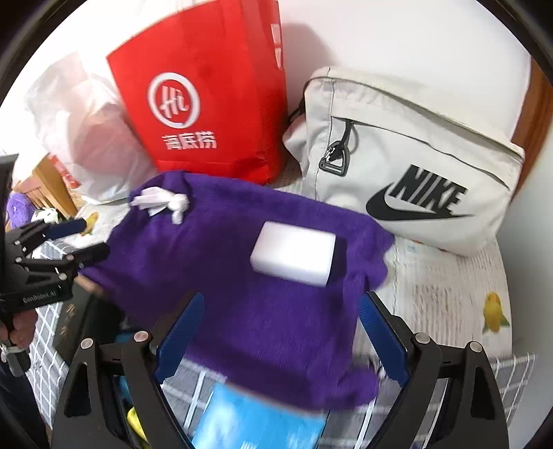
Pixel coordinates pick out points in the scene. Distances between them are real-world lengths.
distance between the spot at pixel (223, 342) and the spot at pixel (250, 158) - 8.8 inches
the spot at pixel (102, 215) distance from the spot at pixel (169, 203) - 8.3 inches
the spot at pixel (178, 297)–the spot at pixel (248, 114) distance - 8.9 inches
